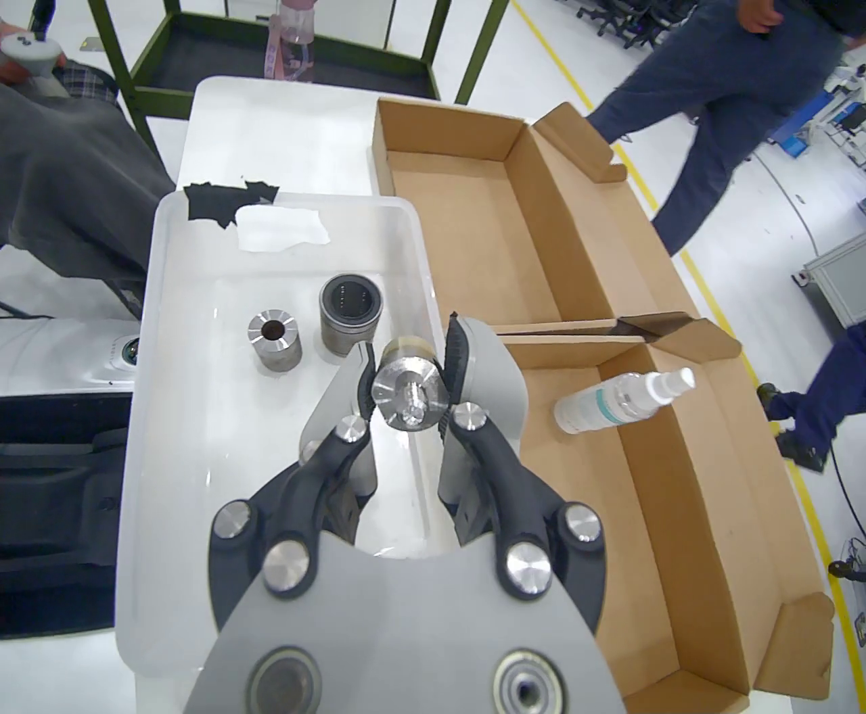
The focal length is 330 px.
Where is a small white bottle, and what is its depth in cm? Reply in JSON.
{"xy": [626, 397], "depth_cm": 25.6}
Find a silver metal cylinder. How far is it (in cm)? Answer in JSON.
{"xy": [272, 333], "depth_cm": 27.0}
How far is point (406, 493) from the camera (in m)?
0.283
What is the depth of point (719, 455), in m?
0.337
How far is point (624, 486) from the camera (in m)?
0.328
